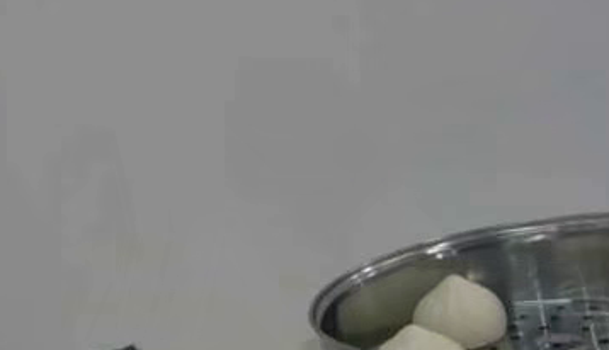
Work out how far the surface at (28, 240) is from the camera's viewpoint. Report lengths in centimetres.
The surface at (28, 240) sits about 66 cm away.
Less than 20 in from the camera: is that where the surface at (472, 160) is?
no
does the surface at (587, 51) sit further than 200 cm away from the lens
no
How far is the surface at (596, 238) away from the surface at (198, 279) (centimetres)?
My estimate is 42 cm.
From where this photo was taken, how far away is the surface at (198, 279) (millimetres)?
Around 683 mm.
